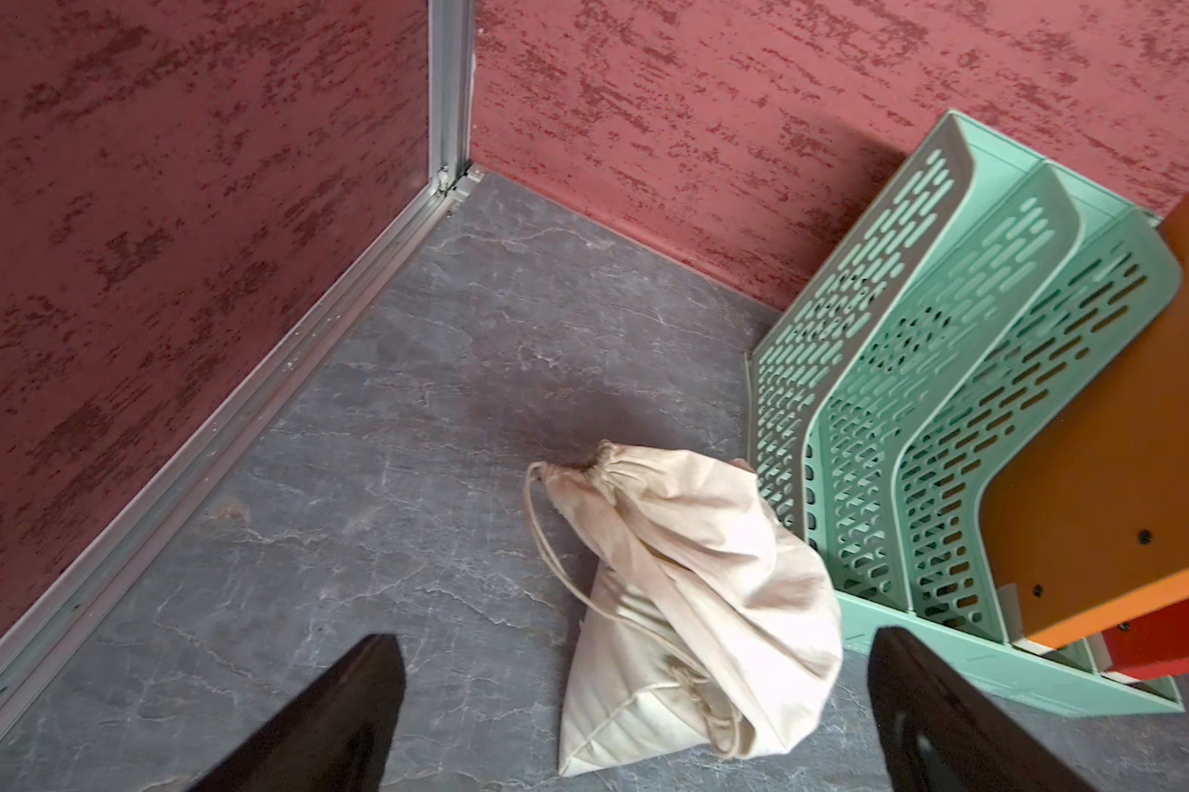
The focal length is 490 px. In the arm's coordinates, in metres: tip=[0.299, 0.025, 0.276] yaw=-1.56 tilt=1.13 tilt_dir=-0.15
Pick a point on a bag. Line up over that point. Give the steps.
Bag: pixel (710, 647)
Going straight down, the gripper lands at: (493, 729)
Error right in the picture ≈ 0.081 m
Error up in the picture ≈ 0.025 m
Picture right, in the arm's axes = (cos(yaw), sin(yaw)) = (cos(-1.56), sin(-1.56)) = (0.011, -1.000)
Picture up, in the arm's axes = (-sin(yaw), cos(yaw)) = (1.000, 0.011)
Move = error right × picture right + error up × picture up = 0.081 × (0.011, -1.000) + 0.025 × (1.000, 0.011) = (0.026, -0.081) m
New position = tip + move = (0.299, 0.025) + (0.026, -0.081) = (0.325, -0.056) m
Length of the move = √(0.026² + (-0.081)²) = 0.085 m
Lined up before moving (within 0.02 m)? 0.085 ≥ 0.02, so no
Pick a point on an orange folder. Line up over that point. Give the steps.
Orange folder: pixel (1175, 486)
Going straight down, the gripper lands at: (493, 729)
Error right in the picture ≈ 0.326 m
Error up in the picture ≈ 0.097 m
Picture right, in the arm's axes = (cos(yaw), sin(yaw)) = (cos(-1.56), sin(-1.56)) = (0.011, -1.000)
Picture up, in the arm's axes = (-sin(yaw), cos(yaw)) = (1.000, 0.011)
Move = error right × picture right + error up × picture up = 0.326 × (0.011, -1.000) + 0.097 × (1.000, 0.011) = (0.101, -0.325) m
New position = tip + move = (0.299, 0.025) + (0.101, -0.325) = (0.400, -0.300) m
Length of the move = √(0.101² + (-0.325)²) = 0.340 m
Lined up before moving (within 0.02 m)? 0.340 ≥ 0.02, so no
